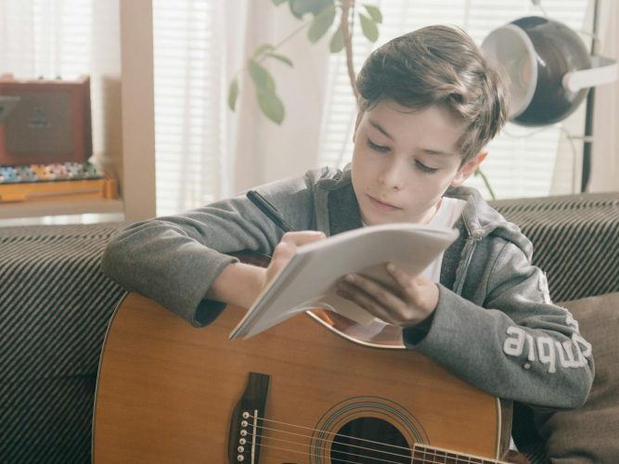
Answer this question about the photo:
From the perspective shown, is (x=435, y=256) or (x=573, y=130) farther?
(x=573, y=130)

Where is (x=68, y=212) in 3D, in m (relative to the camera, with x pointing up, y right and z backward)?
(0.04, -0.45, -1.54)

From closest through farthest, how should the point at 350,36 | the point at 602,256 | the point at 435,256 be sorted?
the point at 435,256, the point at 602,256, the point at 350,36

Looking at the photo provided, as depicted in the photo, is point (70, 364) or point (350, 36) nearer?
point (70, 364)

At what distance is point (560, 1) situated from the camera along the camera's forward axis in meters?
2.48

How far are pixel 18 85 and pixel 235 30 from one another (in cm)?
81

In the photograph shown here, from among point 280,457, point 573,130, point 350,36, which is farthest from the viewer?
point 573,130

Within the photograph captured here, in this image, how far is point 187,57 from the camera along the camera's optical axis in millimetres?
2295

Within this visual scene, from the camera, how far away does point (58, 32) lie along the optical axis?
2.11 meters

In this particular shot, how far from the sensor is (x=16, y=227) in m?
1.43

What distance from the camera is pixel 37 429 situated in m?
1.30

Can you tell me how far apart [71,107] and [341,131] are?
101 centimetres

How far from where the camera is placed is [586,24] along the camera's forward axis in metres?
2.43

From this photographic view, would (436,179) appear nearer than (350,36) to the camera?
Yes

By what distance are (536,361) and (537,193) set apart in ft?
5.29

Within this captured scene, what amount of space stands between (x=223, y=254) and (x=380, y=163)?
0.87 feet

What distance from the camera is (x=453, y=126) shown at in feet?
3.94

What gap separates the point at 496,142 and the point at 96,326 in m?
1.67

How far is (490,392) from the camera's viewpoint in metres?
1.09

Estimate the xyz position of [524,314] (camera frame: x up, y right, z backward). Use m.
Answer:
(-0.12, 0.32, -1.20)

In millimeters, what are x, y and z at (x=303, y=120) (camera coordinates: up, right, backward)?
(328, -19, -2406)

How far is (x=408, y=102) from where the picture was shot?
1.18m

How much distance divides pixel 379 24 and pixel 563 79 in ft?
2.66
